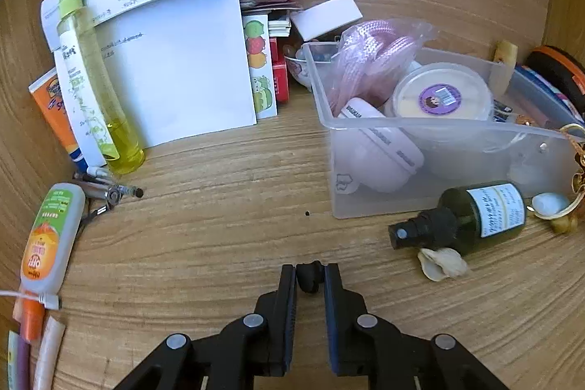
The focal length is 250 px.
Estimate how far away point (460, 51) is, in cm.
30.4
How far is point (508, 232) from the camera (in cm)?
11.6
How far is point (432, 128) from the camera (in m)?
0.105
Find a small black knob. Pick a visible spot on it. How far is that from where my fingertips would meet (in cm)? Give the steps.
Where the fingertips would meet: at (311, 274), depth ≈ 13.1 cm
Small black knob: at (310, 276), depth ≈ 12.0 cm
Ahead = object depth - fingertip depth = 12.0 - 13.1 = -1.1 cm
Right of the fingertips ≈ -0.1 cm
Down from the fingertips ≈ -0.2 cm
Distance = sqrt(ahead^2 + right^2 + down^2) = sqrt((-1.1)^2 + (-0.1)^2 + (-0.2)^2) = 1.1 cm
